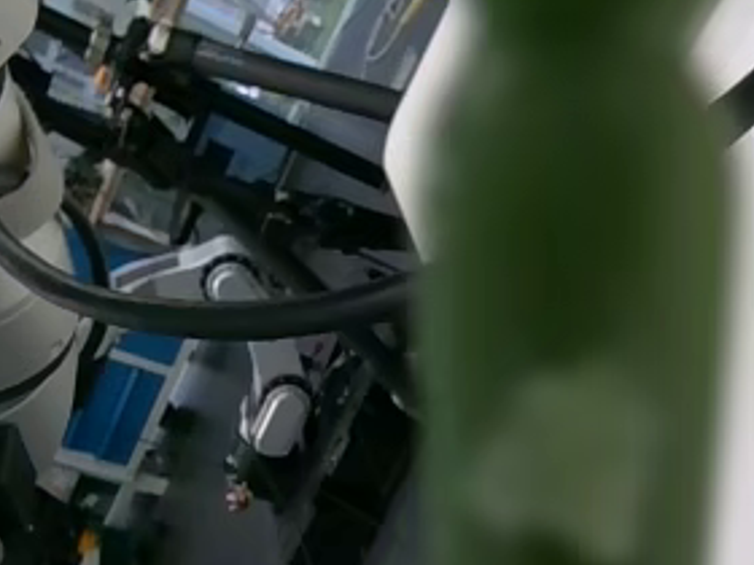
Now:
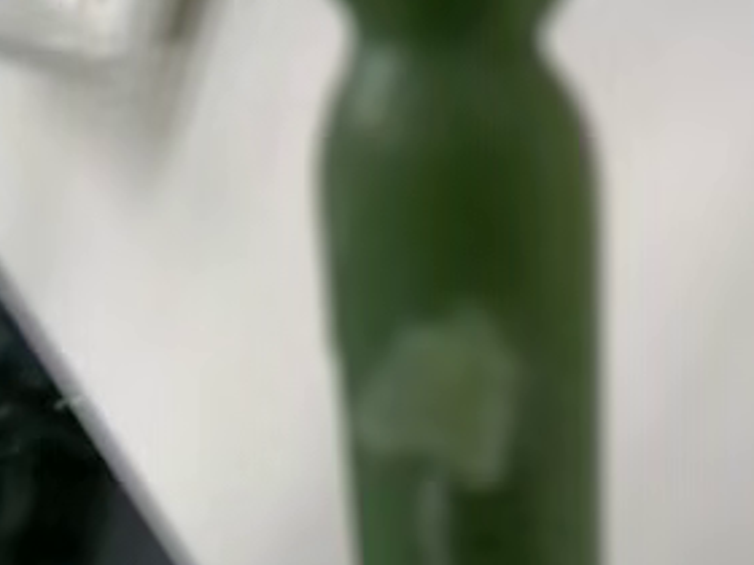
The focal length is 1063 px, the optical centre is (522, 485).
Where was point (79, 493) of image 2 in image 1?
[386, 453]
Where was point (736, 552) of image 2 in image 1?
out of view
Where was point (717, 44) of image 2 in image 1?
out of view
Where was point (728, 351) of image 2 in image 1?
out of view
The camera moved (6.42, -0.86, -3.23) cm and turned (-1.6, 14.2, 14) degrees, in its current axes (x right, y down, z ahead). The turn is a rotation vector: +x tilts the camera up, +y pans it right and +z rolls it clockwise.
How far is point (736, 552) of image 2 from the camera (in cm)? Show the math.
In image 1: out of view, so can't triangulate
Depth: about 31.9 cm
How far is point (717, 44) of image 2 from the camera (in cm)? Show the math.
In image 1: out of view, so can't triangulate
Depth: about 33.6 cm
